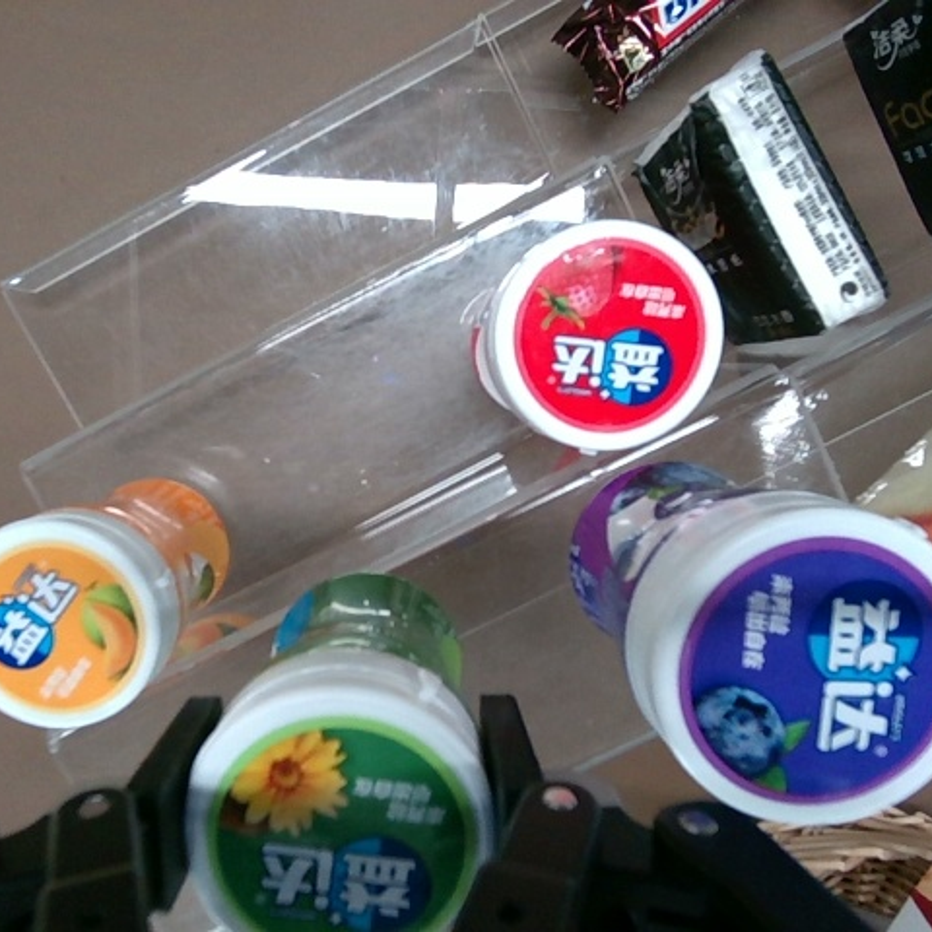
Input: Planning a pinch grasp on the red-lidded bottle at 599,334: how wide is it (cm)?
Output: Just about 5.5 centimetres.
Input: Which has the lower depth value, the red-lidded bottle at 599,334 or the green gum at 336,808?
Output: The nearer one is the green gum.
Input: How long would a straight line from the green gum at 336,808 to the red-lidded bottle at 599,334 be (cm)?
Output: Estimated: 11.9 centimetres.
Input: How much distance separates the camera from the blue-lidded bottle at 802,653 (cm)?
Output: Approximately 12.0 centimetres.
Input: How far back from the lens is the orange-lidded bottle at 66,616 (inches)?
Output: Close to 7.3 inches.
